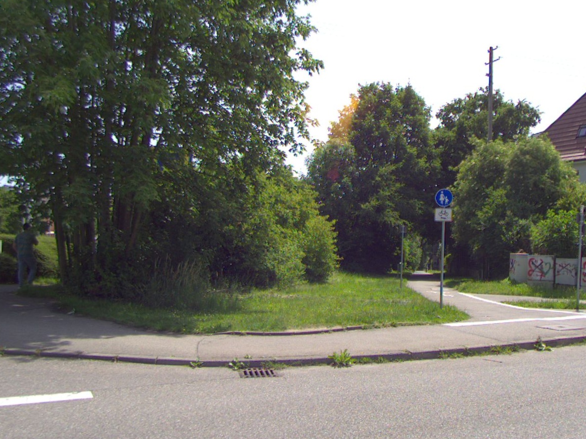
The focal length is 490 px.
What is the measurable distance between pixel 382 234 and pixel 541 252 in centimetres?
1986

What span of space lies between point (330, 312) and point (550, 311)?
613 cm

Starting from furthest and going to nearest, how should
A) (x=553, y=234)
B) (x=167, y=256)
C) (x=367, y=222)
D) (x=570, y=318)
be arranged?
1. (x=367, y=222)
2. (x=553, y=234)
3. (x=167, y=256)
4. (x=570, y=318)

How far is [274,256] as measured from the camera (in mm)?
19146

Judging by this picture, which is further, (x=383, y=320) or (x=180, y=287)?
(x=180, y=287)

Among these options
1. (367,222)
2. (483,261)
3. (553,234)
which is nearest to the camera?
(553,234)

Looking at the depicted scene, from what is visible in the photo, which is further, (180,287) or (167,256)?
(167,256)

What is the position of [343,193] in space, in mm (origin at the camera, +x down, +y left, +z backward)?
(-1778, -3650, -35291)

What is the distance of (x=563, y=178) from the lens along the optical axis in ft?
88.0

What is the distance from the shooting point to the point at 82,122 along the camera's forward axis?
1029cm

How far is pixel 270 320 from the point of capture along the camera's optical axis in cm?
905

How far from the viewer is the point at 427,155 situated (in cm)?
4050

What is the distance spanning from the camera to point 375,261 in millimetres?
39611

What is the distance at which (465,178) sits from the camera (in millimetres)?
29988

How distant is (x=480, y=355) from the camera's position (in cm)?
743

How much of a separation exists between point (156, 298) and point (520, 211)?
21.0m

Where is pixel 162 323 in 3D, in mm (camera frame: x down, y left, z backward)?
(1843, 2395, -9031)

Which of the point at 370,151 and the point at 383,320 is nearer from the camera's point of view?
the point at 383,320

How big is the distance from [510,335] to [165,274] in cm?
799

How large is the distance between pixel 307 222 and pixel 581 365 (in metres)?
17.1

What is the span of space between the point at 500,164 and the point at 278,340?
80.3 feet

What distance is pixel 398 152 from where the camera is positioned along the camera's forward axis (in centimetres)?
3776

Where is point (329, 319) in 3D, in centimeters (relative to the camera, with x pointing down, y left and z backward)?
(185, -70, -936)
